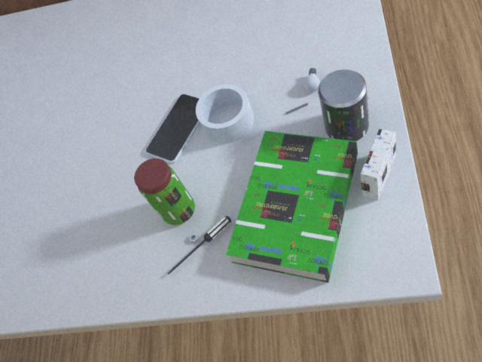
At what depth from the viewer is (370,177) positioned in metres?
0.81

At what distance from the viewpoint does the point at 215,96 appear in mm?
994

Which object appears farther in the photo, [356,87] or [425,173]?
[425,173]

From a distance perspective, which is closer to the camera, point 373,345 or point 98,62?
point 98,62

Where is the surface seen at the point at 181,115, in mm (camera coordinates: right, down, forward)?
(-111, -122, 1025)

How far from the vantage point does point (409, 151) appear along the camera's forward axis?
2.910 ft

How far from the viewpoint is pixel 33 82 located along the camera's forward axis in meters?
1.18

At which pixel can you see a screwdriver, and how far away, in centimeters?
(208, 236), 88.3 centimeters

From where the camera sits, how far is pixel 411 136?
1.85 metres

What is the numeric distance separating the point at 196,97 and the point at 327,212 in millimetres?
364

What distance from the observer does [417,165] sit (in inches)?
70.76

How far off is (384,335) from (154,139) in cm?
94.8

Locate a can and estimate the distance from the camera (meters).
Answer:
(344, 105), 0.829 meters

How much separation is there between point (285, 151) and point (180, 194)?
185mm

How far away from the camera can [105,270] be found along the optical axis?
0.91 m

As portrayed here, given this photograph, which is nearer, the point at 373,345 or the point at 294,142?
the point at 294,142

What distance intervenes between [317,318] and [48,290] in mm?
930

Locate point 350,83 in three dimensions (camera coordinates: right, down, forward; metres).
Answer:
(0.169, -0.150, 0.843)

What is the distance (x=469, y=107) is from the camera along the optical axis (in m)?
1.85
